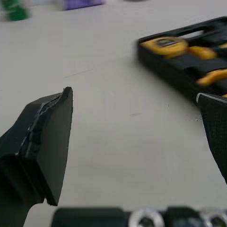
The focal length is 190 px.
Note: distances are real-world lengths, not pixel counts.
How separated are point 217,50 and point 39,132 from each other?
275 millimetres

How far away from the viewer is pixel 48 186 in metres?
0.062

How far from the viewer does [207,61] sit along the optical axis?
9.39 inches

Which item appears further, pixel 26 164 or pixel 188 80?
pixel 188 80

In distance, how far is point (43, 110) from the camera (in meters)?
0.068

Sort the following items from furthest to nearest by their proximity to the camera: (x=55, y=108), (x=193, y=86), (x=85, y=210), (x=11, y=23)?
(x=11, y=23), (x=193, y=86), (x=55, y=108), (x=85, y=210)

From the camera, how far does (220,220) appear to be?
0.052 metres

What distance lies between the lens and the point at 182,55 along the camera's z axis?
0.828ft

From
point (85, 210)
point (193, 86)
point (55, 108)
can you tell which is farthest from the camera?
point (193, 86)

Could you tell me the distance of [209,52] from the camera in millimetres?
248

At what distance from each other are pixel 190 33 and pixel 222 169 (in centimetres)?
30.8

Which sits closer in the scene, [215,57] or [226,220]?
[226,220]

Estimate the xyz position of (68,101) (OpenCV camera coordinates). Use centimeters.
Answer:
(-2.1, -0.6, 8.9)

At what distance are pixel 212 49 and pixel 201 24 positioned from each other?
9.6cm

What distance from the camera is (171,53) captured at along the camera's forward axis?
0.813ft

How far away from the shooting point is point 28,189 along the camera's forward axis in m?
0.062

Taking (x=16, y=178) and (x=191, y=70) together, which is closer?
(x=16, y=178)

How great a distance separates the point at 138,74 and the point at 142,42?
0.162 ft

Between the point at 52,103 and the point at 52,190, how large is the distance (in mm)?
32

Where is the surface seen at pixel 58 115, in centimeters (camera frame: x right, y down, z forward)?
(-2.1, 0.1, 7.2)

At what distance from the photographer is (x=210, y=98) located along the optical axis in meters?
0.084

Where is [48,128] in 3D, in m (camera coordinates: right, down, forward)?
(-0.022, 0.005, 0.063)

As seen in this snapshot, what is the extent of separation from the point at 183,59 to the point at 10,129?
23.4 centimetres
